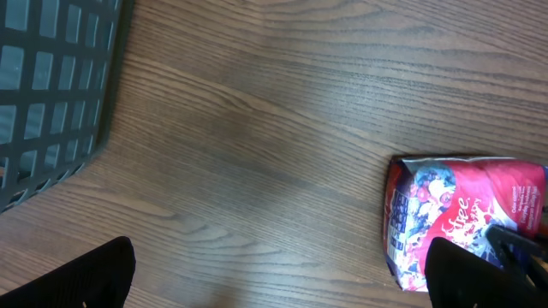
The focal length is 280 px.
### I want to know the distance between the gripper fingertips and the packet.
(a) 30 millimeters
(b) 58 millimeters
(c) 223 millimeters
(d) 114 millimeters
c

